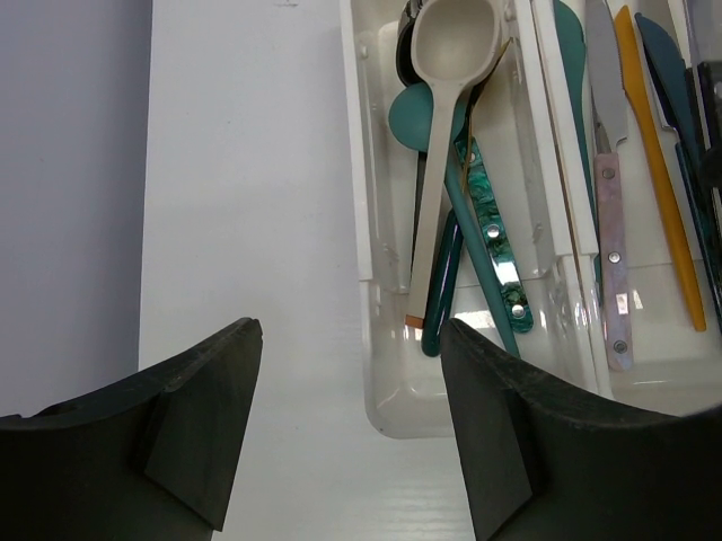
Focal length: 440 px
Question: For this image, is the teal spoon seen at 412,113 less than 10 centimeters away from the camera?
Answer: No

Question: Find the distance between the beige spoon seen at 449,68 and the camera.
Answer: 23.1 centimeters from the camera.

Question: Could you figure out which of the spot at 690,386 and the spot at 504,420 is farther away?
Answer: The spot at 690,386 is further.

